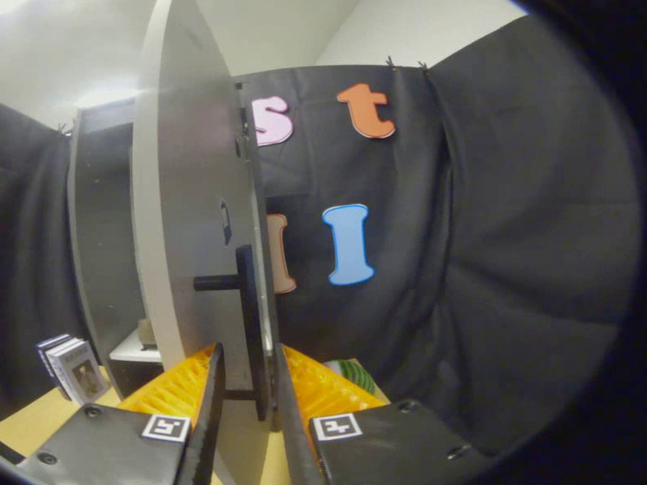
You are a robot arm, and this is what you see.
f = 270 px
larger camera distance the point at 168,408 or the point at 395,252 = the point at 395,252
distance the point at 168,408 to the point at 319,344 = 946 mm
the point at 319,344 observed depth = 944 mm
